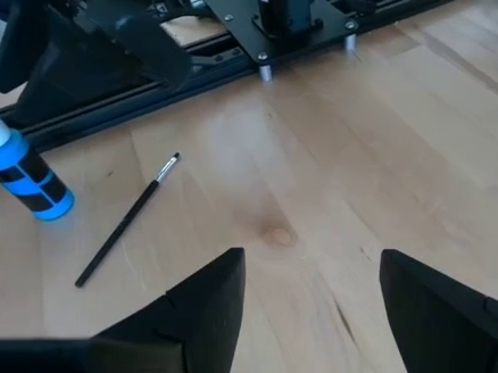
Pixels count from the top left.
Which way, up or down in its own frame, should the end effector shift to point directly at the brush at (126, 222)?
Down.

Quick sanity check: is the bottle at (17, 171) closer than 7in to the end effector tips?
Nope.

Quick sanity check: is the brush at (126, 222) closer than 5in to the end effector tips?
Nope.

